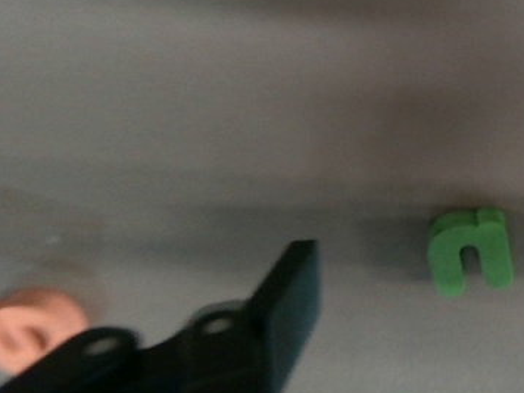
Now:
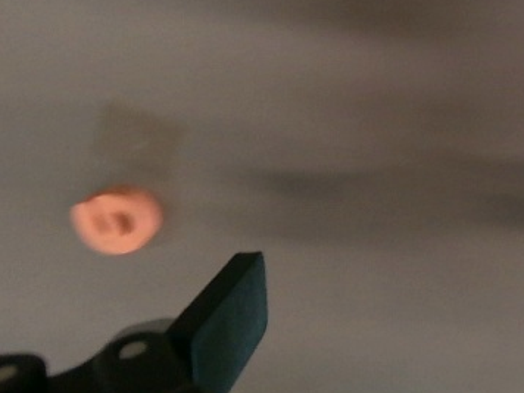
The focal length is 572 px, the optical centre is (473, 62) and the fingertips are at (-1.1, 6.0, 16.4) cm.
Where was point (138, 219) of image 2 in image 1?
[55, 330]
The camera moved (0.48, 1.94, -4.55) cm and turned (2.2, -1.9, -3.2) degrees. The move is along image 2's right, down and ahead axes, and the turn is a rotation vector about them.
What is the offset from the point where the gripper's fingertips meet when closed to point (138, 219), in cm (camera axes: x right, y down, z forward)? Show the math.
Match in image 1: (55, 330)
Lens distortion: small
Without the rotation = (55, 330) rotated by (-2.2, 1.9, 3.2) degrees = (62, 327)
Shift in y = 327 − 219 = 108 px
Pixels from centre = 327 − 62 = 265 px
Depth = (focal length × move down − pixels from centre × move ahead) ÷ shift = (572 × 1.94 − 265 × (-4.55)) ÷ 108 = (1109.68 − (-1205.75)) ÷ 108 = 2315.43 ÷ 108 = 21.4 cm
Right of the camera = (x − centre x) × depth ÷ focal length = (138 − 473) × 21.4 ÷ 572 = -12.5 cm
Down from the camera = (y − centre y) × depth ÷ focal length = (219 − 62) × 21.4 ÷ 572 = 5.9 cm
From the fingertips = (right, down, depth) − fingertips = (-12.5, 5.9, 21.4) − (-1.1, 6.0, 16.4) = (-11.4, -0.1, 5.0) cm
Between the fingers? no
